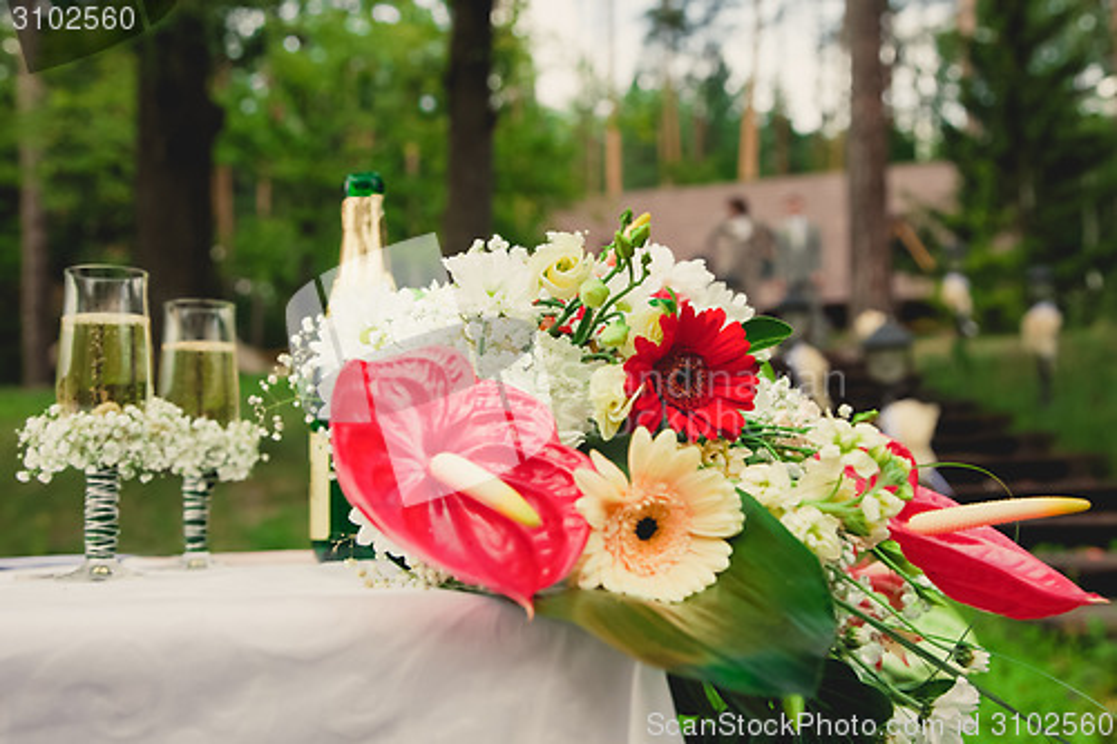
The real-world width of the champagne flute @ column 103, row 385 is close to 0.07 meters.
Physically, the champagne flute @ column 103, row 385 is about 0.22 meters in length.
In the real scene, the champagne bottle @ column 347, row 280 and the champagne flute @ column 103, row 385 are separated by 0.22 meters, point to point.
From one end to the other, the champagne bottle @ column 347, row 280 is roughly 0.31 meters.
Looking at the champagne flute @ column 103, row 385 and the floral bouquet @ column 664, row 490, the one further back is the champagne flute.
